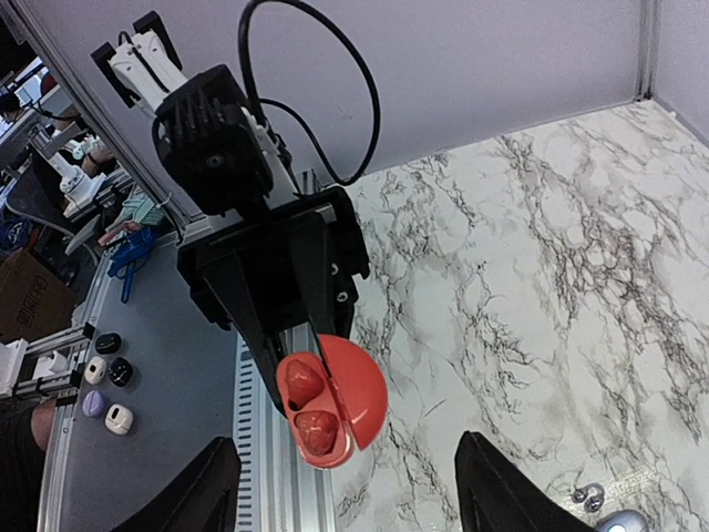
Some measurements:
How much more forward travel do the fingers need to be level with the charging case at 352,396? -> About 3.4 centimeters, forward only.
